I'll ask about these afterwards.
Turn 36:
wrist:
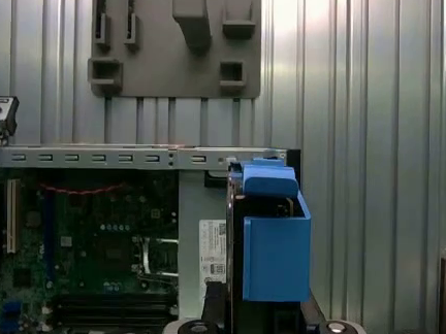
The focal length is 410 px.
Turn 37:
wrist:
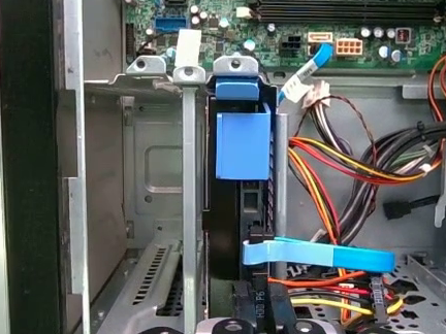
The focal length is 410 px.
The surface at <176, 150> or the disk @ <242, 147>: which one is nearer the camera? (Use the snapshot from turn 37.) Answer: The disk @ <242, 147>.
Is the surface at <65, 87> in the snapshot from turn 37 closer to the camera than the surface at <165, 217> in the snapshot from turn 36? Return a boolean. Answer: True
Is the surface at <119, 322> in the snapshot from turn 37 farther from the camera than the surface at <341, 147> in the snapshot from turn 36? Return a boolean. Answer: False
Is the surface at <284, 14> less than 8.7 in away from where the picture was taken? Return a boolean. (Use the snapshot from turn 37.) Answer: False
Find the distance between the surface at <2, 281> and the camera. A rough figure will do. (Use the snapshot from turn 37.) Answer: 13 in.
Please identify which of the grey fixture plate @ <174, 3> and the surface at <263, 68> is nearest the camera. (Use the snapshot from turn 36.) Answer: The grey fixture plate @ <174, 3>.
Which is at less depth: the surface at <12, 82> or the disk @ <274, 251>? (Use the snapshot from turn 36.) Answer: The disk @ <274, 251>.
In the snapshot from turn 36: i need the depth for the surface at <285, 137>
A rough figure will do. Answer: 20 in.
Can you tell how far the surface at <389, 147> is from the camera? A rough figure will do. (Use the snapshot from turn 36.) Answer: 20 in.
